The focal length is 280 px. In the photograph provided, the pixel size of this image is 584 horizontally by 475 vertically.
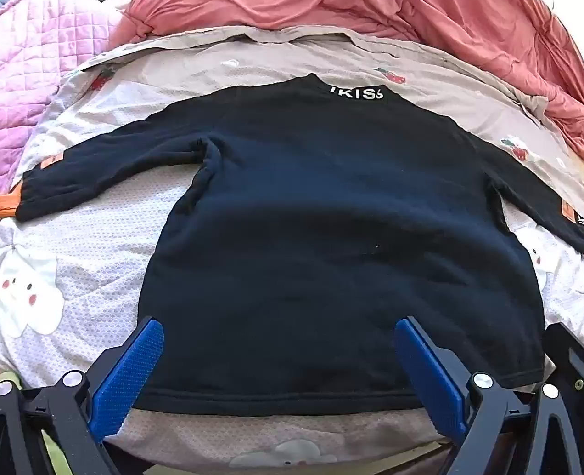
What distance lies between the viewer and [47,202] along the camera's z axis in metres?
0.245

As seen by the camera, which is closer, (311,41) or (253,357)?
(253,357)

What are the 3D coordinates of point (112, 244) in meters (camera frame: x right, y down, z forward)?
(-0.177, 0.006, 0.239)

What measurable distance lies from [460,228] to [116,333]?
0.345 m

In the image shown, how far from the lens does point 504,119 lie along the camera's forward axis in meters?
0.468

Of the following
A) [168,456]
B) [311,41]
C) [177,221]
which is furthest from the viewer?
[311,41]

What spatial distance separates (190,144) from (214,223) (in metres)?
0.119

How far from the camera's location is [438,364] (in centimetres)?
7.8

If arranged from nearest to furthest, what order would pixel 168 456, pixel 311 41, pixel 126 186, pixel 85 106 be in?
1. pixel 168 456
2. pixel 126 186
3. pixel 85 106
4. pixel 311 41

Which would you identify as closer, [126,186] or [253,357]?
[253,357]

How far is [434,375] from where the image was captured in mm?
77

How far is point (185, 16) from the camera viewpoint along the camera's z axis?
0.479 metres

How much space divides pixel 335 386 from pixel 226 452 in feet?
0.339

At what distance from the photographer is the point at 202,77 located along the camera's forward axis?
410mm

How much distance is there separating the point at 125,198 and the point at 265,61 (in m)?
0.362

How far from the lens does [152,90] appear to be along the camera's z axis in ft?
1.276

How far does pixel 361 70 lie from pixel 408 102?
0.390ft

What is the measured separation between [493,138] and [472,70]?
0.264 m

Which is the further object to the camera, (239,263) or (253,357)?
(239,263)

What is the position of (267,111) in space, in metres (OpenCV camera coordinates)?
(-0.032, -0.172, 0.358)

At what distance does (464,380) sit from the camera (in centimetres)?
6.7

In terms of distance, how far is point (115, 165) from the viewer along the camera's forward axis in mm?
284

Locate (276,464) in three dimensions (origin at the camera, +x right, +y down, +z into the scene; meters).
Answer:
(-0.010, 0.188, 0.179)
